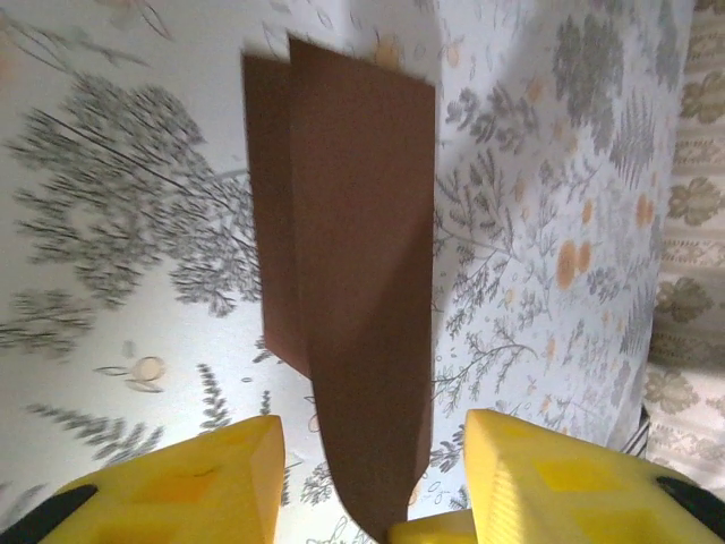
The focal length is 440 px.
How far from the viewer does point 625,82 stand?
0.403 meters

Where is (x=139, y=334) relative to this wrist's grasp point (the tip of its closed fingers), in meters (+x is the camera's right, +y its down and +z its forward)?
(-0.066, -0.017, 0.030)

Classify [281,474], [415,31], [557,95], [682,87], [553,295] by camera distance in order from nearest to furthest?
[281,474], [415,31], [557,95], [553,295], [682,87]

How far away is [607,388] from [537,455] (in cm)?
48.7

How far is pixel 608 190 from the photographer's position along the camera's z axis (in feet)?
1.322

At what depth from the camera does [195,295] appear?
0.134 meters

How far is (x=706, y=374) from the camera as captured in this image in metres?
0.621

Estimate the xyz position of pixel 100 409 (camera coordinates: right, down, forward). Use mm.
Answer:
(-72, 37, 119)

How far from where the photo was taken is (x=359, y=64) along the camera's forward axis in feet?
0.549

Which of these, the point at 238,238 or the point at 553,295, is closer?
the point at 238,238

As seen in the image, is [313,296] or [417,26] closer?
[313,296]

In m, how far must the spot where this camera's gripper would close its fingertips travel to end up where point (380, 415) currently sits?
0.106

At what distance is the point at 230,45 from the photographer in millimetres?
132

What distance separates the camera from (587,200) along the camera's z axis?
367mm

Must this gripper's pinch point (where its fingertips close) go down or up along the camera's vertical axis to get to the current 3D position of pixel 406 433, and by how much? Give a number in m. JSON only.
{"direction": "down", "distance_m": 0.044}

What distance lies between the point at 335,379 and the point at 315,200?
0.069 meters

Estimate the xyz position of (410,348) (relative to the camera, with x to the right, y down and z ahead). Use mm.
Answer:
(21, 36, 210)

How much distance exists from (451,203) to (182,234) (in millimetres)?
139

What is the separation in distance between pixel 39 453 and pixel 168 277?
0.054 meters

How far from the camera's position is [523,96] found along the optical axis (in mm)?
266

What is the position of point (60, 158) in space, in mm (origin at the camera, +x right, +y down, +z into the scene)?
(-74, -28, 106)

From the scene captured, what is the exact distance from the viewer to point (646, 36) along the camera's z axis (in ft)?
1.415

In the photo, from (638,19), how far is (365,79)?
381 millimetres

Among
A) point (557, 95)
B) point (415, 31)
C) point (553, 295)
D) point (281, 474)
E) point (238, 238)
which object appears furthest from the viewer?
point (553, 295)

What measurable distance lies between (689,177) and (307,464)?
691mm

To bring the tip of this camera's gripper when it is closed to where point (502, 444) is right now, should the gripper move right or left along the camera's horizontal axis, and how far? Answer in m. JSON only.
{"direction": "right", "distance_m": 0.021}
